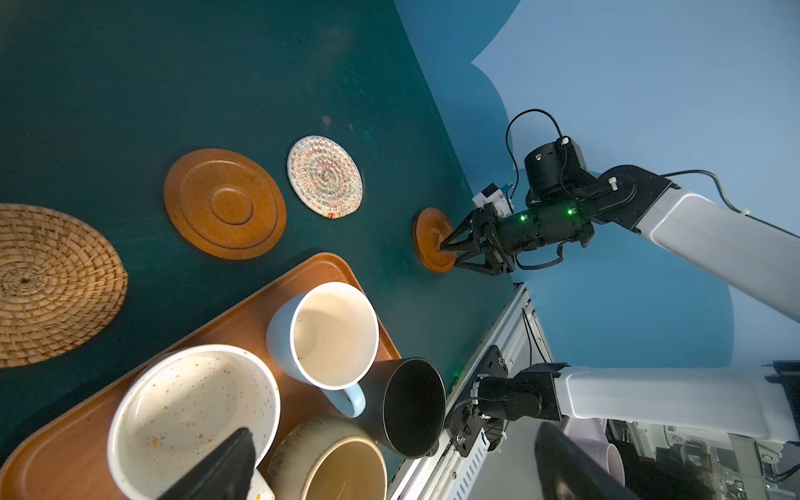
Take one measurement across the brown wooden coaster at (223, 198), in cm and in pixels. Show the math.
True size ≈ 10.3 cm
Edge pixels: (202, 249), (248, 158)
Apparent size = √((248 - 202)² + (249 - 158)²) = 102 px
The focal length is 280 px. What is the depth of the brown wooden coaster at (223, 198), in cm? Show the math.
Distance = focal length × true size / apparent size = 280 × 10.3 / 102 = 28.3 cm
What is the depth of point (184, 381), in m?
0.240
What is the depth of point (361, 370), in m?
0.246
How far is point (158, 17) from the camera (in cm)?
27.7
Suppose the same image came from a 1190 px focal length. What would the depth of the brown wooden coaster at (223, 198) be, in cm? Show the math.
Distance = focal length × true size / apparent size = 1190 × 10.3 / 102 = 120.2 cm
